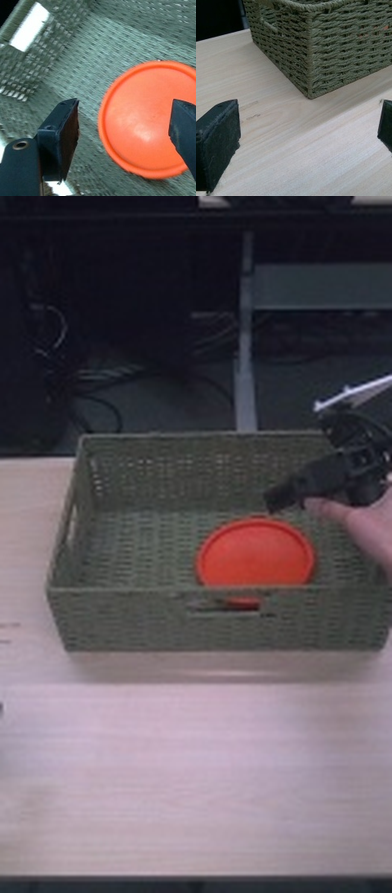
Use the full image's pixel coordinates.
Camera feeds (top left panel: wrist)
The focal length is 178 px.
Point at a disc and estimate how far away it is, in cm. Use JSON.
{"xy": [158, 118], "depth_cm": 22.2}
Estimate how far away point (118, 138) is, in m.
0.23
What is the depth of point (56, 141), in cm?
6.9
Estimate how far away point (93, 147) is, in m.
0.27
